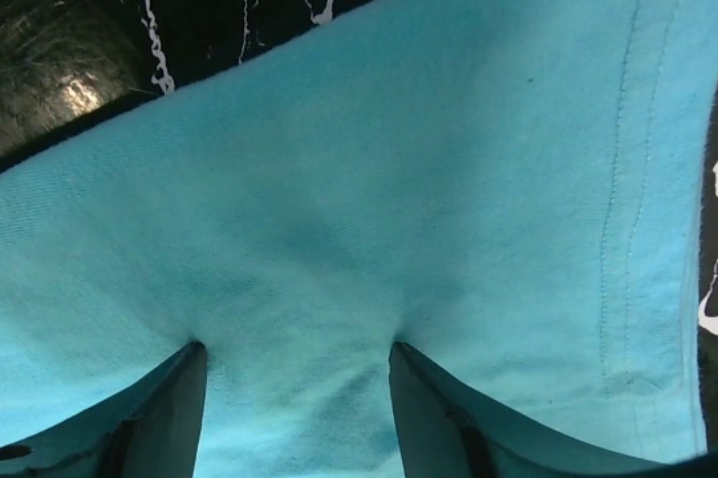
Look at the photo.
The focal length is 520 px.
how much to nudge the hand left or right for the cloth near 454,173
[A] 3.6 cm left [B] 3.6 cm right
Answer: [B] 3.6 cm right
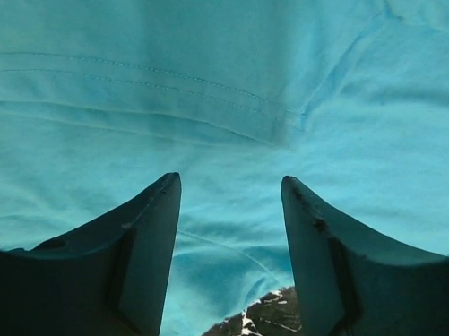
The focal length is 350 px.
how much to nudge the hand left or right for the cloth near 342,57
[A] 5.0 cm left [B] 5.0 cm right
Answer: [B] 5.0 cm right
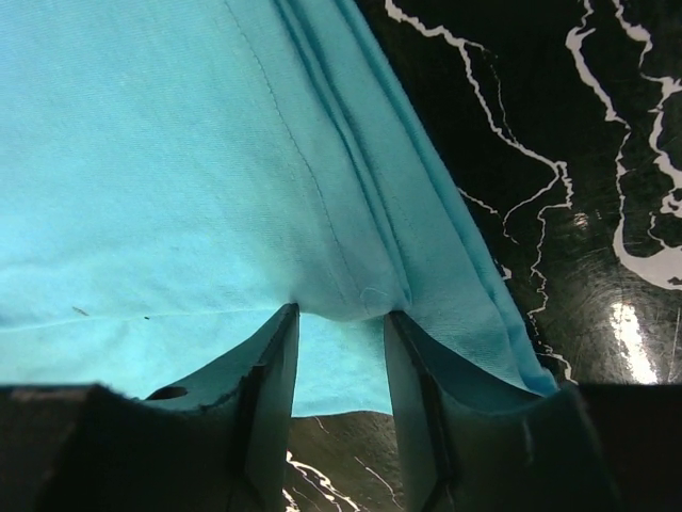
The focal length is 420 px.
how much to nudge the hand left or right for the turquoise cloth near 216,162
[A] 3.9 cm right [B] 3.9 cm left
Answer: [B] 3.9 cm left
